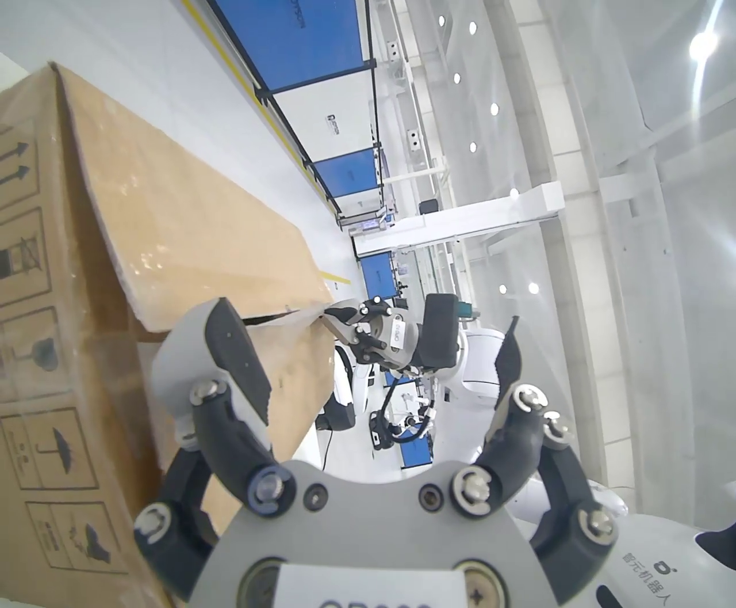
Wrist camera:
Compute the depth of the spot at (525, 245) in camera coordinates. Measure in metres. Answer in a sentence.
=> The z-distance from the camera to the spot at (525, 245) is 7.04 meters.
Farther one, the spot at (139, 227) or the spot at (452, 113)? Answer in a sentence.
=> From the camera's viewpoint, the farther of the spot at (139, 227) and the spot at (452, 113) is the spot at (452, 113).
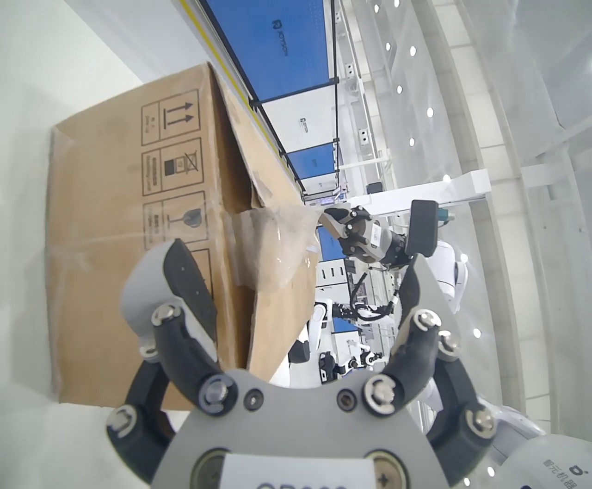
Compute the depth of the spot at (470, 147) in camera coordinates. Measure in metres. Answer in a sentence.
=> The z-distance from the camera to the spot at (470, 147) is 6.05 meters.
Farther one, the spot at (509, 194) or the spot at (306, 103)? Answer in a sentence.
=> From the camera's viewpoint, the farther of the spot at (509, 194) and the spot at (306, 103) is the spot at (509, 194).
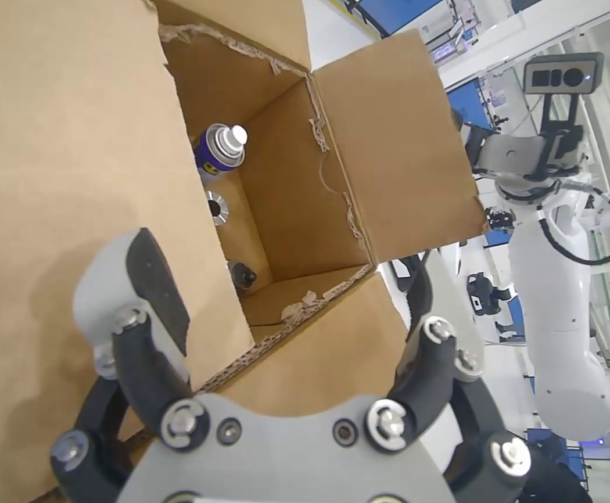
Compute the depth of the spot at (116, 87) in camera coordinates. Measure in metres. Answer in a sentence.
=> The z-distance from the camera to the spot at (116, 87) is 0.13 meters.
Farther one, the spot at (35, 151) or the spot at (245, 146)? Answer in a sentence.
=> From the camera's viewpoint, the farther of the spot at (35, 151) and the spot at (245, 146) is the spot at (245, 146).
